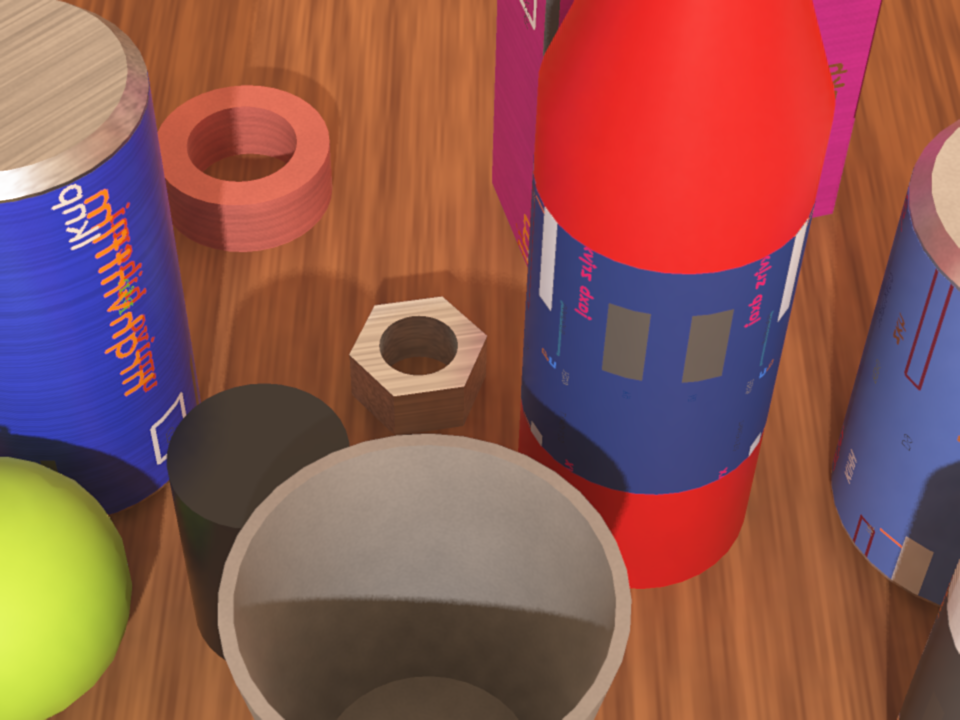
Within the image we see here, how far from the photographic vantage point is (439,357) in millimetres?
495

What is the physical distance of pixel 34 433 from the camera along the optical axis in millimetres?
425

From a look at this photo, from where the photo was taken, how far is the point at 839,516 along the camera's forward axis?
459 millimetres

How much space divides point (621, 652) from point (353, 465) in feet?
0.232

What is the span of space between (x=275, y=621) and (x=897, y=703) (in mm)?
153

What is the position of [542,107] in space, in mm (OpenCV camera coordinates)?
(12, -50, 358)

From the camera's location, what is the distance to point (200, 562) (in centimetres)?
40.5

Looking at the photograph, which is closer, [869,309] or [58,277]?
[58,277]

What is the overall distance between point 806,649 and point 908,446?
0.196 feet

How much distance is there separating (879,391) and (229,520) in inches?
5.99

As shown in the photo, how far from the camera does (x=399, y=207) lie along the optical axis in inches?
21.05

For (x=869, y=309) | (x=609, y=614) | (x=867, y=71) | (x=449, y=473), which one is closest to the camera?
(x=609, y=614)

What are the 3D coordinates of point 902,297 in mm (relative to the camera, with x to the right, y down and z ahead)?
(93, -14, 396)

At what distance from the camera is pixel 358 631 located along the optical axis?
0.410 meters

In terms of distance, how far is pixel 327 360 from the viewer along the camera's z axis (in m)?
0.496

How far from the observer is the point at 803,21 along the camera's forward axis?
1.110 ft

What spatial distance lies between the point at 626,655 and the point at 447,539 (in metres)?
0.067

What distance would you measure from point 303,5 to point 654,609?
0.834 feet

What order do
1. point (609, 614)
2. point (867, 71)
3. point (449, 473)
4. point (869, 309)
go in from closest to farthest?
point (609, 614)
point (449, 473)
point (869, 309)
point (867, 71)

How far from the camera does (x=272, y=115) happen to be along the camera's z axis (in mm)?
534

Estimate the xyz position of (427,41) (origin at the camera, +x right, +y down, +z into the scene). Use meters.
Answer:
(-0.017, -0.103, 0.584)

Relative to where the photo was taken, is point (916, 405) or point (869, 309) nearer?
point (916, 405)

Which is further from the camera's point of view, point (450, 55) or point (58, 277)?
point (450, 55)
